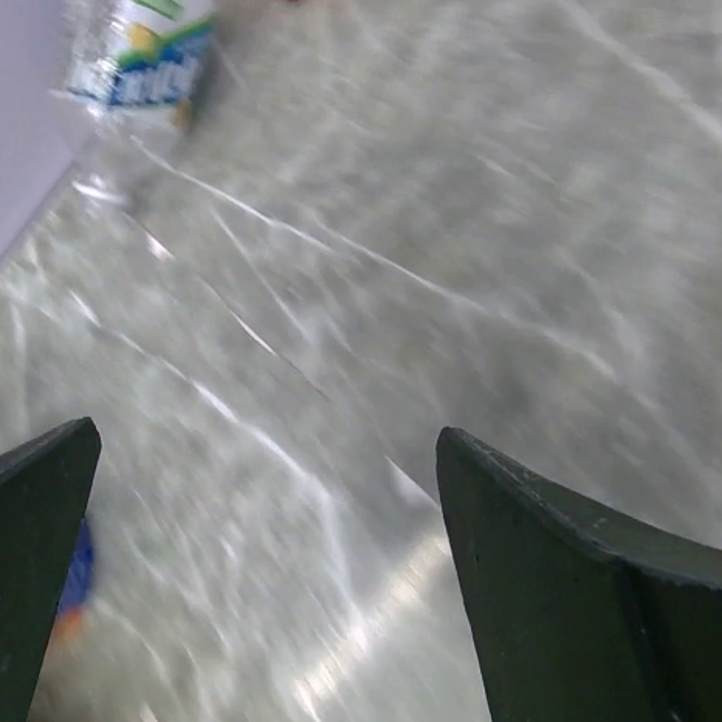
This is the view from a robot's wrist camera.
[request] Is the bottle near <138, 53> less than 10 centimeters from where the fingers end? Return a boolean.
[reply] false
